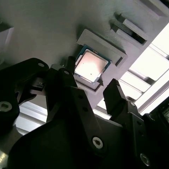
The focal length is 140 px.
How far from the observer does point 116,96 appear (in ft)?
0.438

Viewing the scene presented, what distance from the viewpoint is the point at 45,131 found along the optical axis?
0.065 meters

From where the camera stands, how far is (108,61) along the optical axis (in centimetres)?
16.1

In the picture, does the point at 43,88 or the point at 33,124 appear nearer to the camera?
the point at 43,88

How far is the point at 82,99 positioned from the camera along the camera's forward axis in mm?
87

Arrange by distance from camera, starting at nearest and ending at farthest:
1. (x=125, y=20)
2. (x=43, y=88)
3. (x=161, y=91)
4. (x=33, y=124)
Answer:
1. (x=43, y=88)
2. (x=125, y=20)
3. (x=161, y=91)
4. (x=33, y=124)

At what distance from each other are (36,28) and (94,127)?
0.131 metres

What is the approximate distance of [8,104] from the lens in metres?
0.067

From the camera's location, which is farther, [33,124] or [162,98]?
[33,124]

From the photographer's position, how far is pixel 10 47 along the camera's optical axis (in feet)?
0.537

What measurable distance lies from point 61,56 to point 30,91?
3.15 inches

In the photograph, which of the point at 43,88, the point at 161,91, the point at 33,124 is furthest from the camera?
the point at 33,124

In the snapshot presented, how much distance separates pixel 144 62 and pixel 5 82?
0.163 meters

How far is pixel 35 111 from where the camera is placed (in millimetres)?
231

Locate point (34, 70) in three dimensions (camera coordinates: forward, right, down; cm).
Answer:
(9.9, -3.6, -1.0)

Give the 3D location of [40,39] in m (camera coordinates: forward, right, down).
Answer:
(0.158, -0.051, -0.052)

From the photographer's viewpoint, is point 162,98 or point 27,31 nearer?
point 27,31

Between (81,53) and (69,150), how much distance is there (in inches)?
4.52

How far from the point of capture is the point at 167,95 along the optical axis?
0.687 ft

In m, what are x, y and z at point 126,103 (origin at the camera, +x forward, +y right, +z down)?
(0.120, 0.036, 0.016)

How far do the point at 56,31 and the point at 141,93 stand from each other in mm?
147

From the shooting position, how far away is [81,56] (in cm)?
15.8
